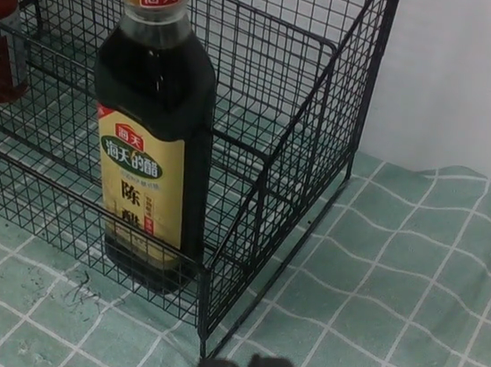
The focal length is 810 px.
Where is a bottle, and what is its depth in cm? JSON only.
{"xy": [154, 77], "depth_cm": 44.5}
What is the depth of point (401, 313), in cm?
61.5
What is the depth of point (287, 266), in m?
0.642
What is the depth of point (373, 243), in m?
0.661
